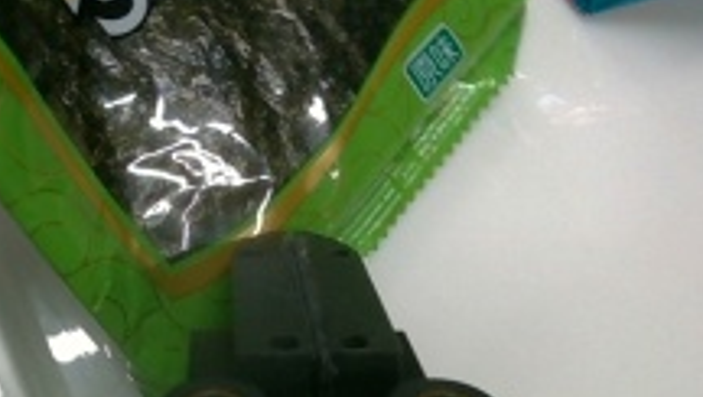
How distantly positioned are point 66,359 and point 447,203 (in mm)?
76

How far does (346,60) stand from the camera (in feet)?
0.387

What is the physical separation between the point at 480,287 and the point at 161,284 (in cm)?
6.6

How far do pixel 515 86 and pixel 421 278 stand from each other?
50 mm

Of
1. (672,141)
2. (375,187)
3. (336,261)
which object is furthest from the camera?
(672,141)

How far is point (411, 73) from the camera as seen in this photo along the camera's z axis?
127 millimetres

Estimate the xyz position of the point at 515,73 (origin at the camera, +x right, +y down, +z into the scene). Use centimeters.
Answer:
(3.3, -2.6, 15.8)

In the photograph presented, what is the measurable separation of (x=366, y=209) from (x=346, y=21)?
0.031 m

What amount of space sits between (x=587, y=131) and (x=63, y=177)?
111 mm

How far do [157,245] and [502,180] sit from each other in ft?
0.245

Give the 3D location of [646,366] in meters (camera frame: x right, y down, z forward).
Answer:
(0.054, 0.032, 0.143)

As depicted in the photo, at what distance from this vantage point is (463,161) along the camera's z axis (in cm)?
14.6

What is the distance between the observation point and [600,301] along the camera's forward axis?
0.145 meters

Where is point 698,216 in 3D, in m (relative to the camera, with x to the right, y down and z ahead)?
(0.070, 0.004, 0.161)

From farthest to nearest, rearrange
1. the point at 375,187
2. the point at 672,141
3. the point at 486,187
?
the point at 672,141 → the point at 486,187 → the point at 375,187

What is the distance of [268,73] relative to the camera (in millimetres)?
110

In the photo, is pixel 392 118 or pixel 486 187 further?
pixel 486 187

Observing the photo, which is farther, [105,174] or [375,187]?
[375,187]

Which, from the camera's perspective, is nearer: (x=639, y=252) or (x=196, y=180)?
(x=196, y=180)

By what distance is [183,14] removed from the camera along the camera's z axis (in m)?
0.102

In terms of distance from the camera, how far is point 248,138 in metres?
0.108

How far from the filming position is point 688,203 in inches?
6.34

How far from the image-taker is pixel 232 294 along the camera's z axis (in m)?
0.084
